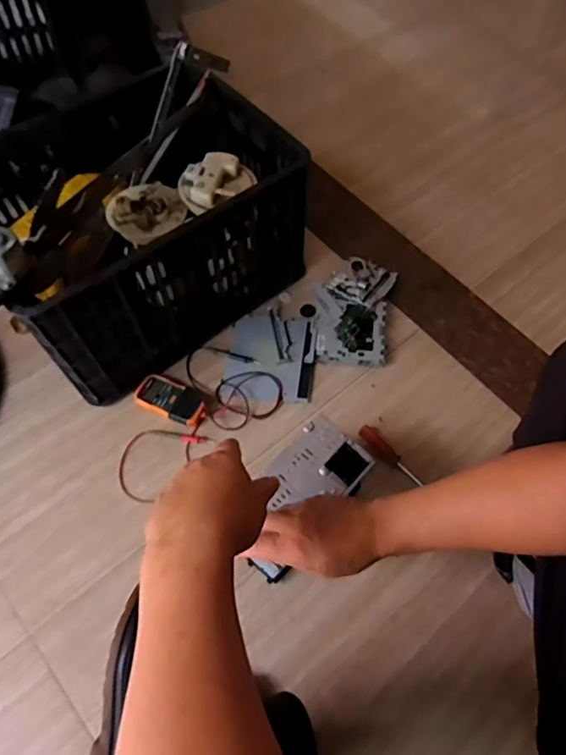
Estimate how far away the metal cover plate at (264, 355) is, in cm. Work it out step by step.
Opposite edges: (268, 309), (268, 402)
Physical span ≈ 17.3 cm
Apparent span = 402 - 309 = 93 px
Focal length ≈ 520 px
Distance = focal length * physical span / apparent span = 520 * 17.3 / 93 = 96.7 cm
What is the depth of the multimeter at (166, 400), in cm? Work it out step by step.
Opposite edges: (139, 385), (205, 414)
Physical span ≈ 12.5 cm
Apparent span = sqrt((205 - 139)^2 + (414 - 385)^2) = 72 px
Distance = focal length * physical span / apparent span = 520 * 12.5 / 72 = 90.3 cm
